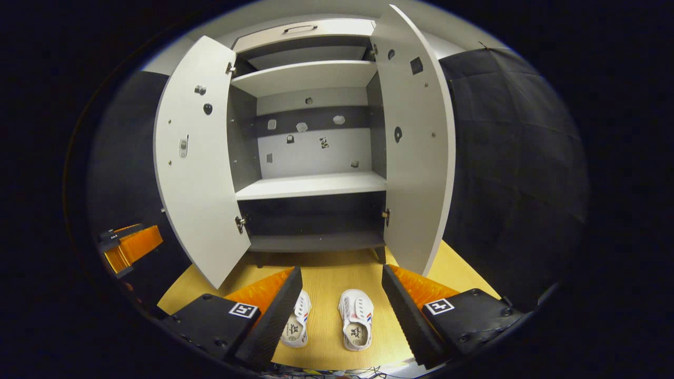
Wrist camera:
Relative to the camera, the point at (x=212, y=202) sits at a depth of 33.4 centimetres.
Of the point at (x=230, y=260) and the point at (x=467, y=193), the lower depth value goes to the point at (x=230, y=260).
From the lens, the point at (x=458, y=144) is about 78.2 centimetres away.
